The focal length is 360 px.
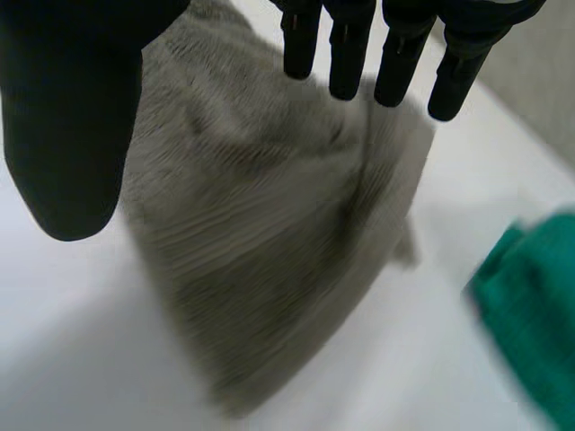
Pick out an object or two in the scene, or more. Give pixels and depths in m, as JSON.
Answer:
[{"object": "green cloth", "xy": [530, 306], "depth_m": 0.229}, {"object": "towel", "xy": [270, 243], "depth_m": 0.201}]

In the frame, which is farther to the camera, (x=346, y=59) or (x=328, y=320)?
(x=328, y=320)

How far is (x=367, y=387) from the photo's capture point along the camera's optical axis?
187mm

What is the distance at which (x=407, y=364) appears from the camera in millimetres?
205

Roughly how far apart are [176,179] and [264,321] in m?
0.09

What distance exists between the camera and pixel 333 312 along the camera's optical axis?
0.658 ft

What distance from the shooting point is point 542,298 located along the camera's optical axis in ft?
0.74

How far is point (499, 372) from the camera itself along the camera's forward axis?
22.8 centimetres

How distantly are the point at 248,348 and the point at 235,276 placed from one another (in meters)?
0.04

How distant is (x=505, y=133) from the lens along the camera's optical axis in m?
0.47

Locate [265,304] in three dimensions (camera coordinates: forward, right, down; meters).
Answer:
(0.188, -0.010, 0.049)

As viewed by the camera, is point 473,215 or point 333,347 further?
point 473,215

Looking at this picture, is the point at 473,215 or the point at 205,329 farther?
the point at 473,215

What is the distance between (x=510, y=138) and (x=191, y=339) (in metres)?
0.49

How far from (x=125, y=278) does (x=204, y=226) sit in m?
0.05

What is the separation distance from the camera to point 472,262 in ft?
0.93

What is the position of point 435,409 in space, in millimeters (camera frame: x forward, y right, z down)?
(197, 85, 110)

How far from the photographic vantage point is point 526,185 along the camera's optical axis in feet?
1.35
